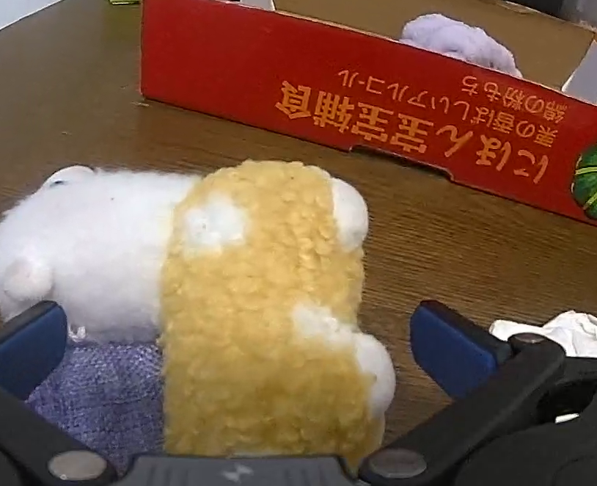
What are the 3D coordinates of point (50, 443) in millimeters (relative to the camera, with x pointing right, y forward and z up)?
(-32, 64, -28)

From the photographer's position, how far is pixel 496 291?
23.6cm

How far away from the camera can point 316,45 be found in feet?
0.879

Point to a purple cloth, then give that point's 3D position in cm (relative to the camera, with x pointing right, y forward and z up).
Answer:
(102,387), at (-6.1, 16.2, -4.7)

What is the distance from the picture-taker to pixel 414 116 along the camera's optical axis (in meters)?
0.280

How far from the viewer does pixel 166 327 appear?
12.9 cm

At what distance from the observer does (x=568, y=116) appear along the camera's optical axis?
0.256m

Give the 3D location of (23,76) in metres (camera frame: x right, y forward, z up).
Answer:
(-0.182, 0.317, 0.107)

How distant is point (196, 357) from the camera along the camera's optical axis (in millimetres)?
119

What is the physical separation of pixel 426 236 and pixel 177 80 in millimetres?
165

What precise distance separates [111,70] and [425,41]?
210 mm

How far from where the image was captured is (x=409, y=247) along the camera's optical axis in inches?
9.86

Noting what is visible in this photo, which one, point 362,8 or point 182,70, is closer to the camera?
point 182,70

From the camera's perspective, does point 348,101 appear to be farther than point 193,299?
Yes

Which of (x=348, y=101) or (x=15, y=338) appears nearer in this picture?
(x=15, y=338)

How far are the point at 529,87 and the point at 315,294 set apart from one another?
0.616 ft

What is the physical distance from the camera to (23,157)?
0.250m

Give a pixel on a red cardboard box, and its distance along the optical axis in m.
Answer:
(389, 100), 0.277 m

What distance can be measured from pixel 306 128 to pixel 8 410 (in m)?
0.252
